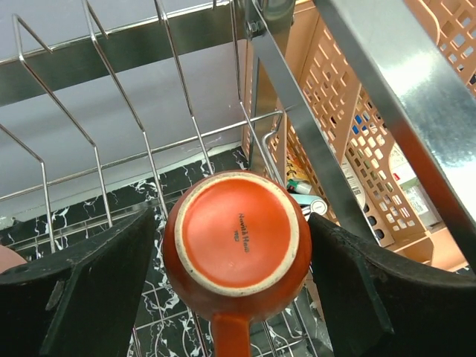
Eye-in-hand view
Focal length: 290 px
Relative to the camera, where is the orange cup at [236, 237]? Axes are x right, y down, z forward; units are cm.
(0.2, 2.0, 10.3)
